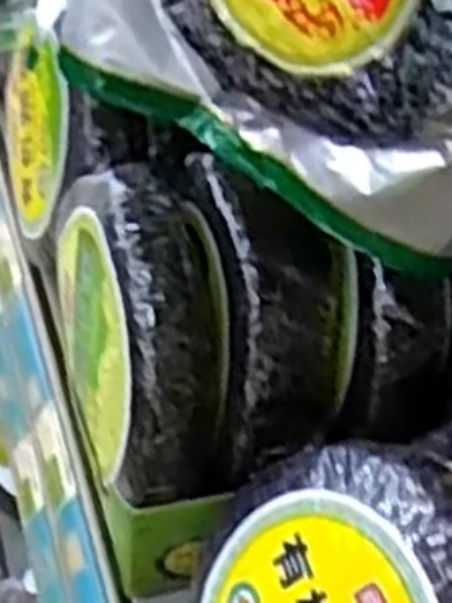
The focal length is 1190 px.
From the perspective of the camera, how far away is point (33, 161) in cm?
82.9

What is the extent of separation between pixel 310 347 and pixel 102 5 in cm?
20.4

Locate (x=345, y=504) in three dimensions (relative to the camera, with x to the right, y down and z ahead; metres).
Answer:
(0.055, 0.093, 0.547)

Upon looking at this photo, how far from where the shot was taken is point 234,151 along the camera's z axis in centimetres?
59.1

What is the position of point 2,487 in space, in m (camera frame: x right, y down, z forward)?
(-0.237, 0.197, 1.285)

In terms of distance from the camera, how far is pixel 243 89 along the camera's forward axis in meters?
0.557

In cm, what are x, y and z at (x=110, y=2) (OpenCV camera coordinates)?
(-5.6, -14.7, 58.5)

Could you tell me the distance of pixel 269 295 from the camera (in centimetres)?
61.9

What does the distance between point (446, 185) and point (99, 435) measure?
10.21 inches

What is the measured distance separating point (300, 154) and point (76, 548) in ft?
1.050

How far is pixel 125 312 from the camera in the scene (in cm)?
60.9

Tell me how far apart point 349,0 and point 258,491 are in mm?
248

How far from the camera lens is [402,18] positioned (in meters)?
0.468

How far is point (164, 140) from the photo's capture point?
75.3 centimetres

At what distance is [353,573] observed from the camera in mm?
538

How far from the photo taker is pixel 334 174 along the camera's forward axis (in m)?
0.540

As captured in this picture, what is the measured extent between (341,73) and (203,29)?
0.081m

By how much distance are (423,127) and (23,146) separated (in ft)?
1.380
